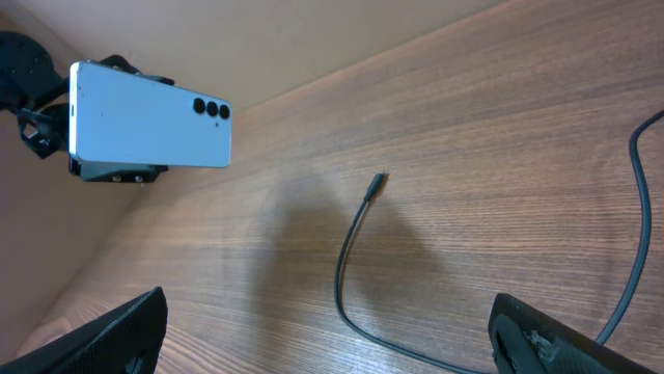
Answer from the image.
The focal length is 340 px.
> how wide the phone at <146, 123> is? Use inches. No need to be exact.
Approx. 3 inches
> Distance of the phone at <146, 123> from the lens? Use inches. No need to be exact.
Approx. 10 inches
> Whats the length of the phone at <146, 123>
Use inches. No need to be exact.
Approx. 6 inches
